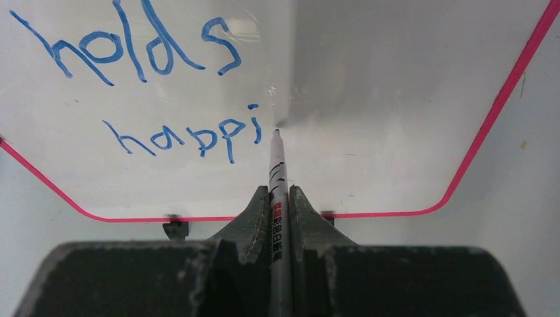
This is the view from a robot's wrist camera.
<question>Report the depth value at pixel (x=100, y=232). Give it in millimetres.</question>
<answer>about 322 millimetres</answer>
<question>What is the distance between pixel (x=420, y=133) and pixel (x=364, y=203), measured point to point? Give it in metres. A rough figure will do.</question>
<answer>about 0.09 metres</answer>
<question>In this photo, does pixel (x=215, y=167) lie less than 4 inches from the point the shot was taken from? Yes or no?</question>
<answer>no</answer>
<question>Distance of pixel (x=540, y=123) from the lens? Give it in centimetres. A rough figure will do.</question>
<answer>about 27 centimetres</answer>
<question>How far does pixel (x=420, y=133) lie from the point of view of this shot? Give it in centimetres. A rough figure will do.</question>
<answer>about 19 centimetres</answer>
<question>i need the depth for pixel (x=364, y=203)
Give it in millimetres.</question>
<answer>about 256 millimetres</answer>
